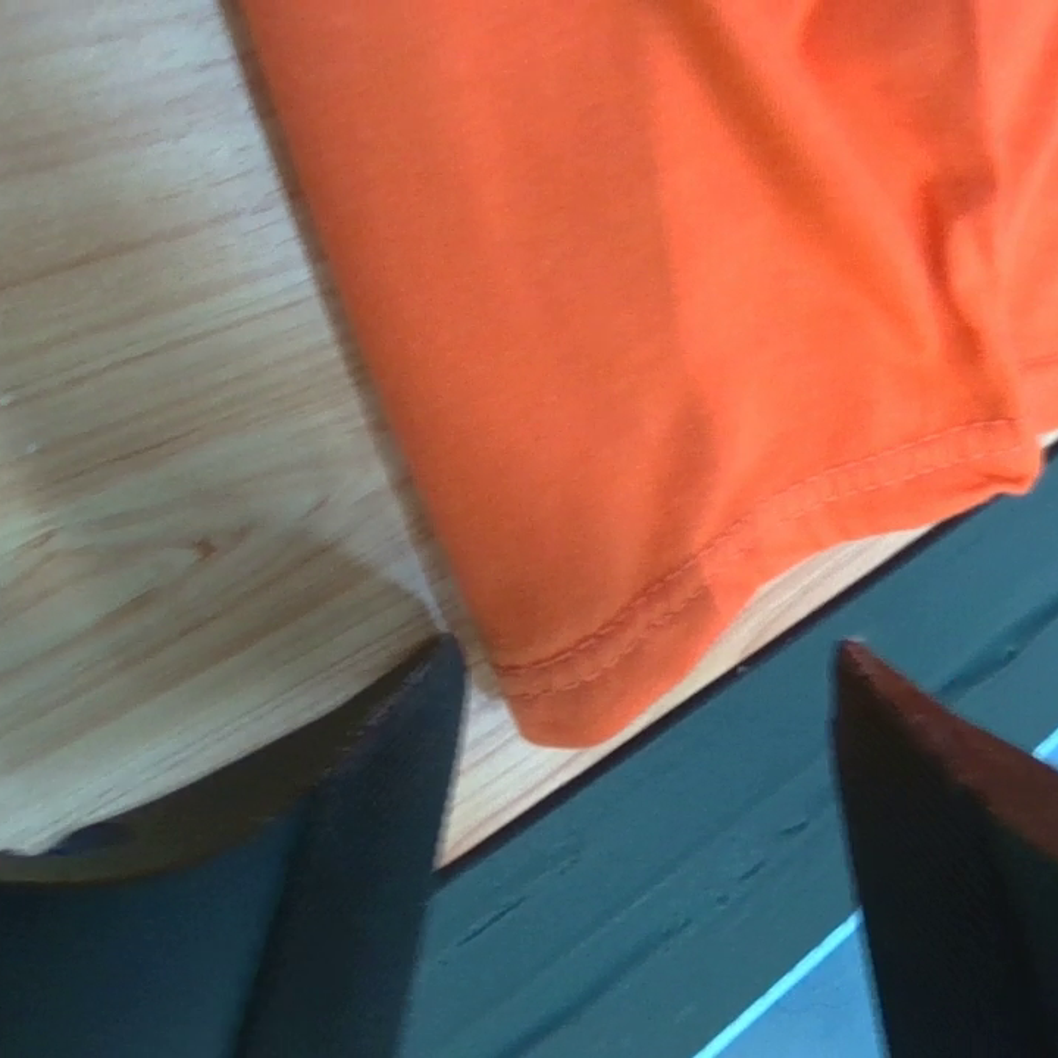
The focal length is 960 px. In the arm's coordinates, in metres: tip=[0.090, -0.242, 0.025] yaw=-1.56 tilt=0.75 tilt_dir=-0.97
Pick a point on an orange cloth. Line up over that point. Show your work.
Orange cloth: pixel (757, 244)
Going straight down, the gripper lands at: (611, 634)
Gap right in the image ≈ 0.032 m
Gap up in the image ≈ 0.057 m
Image right, in the arm's axes = (cos(yaw), sin(yaw)) = (cos(-1.56), sin(-1.56)) = (0.011, -1.000)
Image up, in the arm's axes = (-sin(yaw), cos(yaw)) = (1.000, 0.011)
Move = gap right × image right + gap up × image up = 0.032 × (0.011, -1.000) + 0.057 × (1.000, 0.011) = (0.057, -0.031) m
Target = tip + move = (0.090, -0.242) + (0.057, -0.031) = (0.147, -0.273) m
Distance to move = √(0.057² + (-0.031)²) = 0.065 m
Lined up before moving (within 0.02 m)? 0.065 ≥ 0.02, so no
